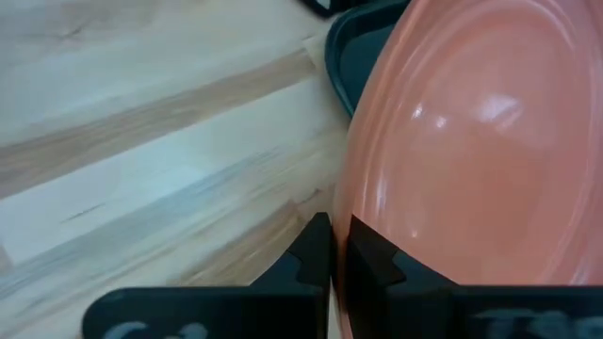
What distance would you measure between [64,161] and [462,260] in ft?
0.85

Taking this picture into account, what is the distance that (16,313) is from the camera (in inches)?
7.38

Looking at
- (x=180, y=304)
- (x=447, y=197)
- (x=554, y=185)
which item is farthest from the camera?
(x=554, y=185)

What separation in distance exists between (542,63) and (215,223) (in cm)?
22.3

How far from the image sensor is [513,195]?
153 mm

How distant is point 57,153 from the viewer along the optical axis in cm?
21.2

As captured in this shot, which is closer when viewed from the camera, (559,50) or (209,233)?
(559,50)

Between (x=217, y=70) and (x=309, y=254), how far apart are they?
0.23m

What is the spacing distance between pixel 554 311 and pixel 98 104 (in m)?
0.27

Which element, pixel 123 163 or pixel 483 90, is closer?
pixel 483 90

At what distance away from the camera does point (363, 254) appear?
73 millimetres

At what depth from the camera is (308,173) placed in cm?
26.3

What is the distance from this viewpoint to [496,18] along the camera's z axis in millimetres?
136

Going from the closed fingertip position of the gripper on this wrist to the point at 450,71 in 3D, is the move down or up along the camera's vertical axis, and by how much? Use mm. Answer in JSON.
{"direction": "up", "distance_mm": 64}

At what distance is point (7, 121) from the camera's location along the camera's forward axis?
208 mm

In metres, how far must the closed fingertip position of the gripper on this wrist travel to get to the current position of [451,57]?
0.09

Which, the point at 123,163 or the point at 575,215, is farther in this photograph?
the point at 123,163

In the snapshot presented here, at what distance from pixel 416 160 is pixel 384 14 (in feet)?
0.81

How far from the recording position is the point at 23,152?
0.678 ft

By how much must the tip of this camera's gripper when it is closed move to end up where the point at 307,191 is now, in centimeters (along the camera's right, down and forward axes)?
(-0.8, -0.3, 14.9)

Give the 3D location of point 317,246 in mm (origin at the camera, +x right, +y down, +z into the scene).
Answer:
(3, 19, 77)

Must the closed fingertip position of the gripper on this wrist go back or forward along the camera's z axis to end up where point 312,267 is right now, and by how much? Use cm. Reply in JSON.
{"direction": "back", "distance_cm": 4.4}

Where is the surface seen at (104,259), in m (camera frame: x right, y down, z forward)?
(-0.137, 0.059, 0.207)

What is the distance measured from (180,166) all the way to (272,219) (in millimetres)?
83

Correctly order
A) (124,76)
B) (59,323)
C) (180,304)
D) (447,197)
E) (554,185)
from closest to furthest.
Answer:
(180,304) → (447,197) → (554,185) → (59,323) → (124,76)

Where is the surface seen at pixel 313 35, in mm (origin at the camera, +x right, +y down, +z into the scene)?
(9, -135, 298)

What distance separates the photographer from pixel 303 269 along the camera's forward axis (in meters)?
0.07
